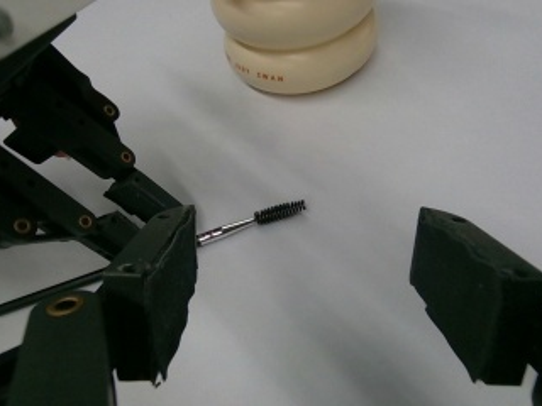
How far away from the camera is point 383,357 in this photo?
0.15m

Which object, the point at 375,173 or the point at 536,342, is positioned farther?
the point at 375,173

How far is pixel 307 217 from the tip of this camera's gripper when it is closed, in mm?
77

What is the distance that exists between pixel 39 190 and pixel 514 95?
9.60 inches

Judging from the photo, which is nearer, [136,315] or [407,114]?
[136,315]

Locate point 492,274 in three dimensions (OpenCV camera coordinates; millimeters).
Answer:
(42, 14, 69)

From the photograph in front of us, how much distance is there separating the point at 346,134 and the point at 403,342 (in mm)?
117

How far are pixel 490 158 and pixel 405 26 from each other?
0.421ft

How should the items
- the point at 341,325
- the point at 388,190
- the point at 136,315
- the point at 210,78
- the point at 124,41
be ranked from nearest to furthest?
the point at 136,315
the point at 341,325
the point at 388,190
the point at 210,78
the point at 124,41

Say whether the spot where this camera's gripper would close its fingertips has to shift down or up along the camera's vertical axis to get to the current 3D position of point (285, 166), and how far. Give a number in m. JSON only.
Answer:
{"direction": "up", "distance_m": 0.027}

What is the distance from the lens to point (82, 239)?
0.506ft

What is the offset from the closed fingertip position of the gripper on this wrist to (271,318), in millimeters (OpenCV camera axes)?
(-8, 45, 51)

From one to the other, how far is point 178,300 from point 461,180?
0.16m

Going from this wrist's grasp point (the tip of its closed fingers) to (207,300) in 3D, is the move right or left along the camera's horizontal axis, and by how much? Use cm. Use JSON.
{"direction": "left", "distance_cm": 3.8}

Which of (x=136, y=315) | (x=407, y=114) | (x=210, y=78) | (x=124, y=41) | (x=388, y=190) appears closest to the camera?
(x=136, y=315)

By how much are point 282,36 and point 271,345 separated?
15.8 cm

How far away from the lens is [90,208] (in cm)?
22.1

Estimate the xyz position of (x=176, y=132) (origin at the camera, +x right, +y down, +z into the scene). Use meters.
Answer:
(-0.062, -0.047, 0.243)

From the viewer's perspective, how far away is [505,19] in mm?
248

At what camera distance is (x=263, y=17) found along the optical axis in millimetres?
193

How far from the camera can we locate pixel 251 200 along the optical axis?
0.20 m

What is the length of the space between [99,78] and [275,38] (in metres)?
0.17

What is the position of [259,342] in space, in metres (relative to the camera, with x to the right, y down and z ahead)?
(-0.005, 0.060, 0.159)

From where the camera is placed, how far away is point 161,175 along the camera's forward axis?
0.738ft

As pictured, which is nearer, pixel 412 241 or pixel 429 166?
pixel 412 241

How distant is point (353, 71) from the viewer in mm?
231

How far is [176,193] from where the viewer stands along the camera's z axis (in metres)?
0.21
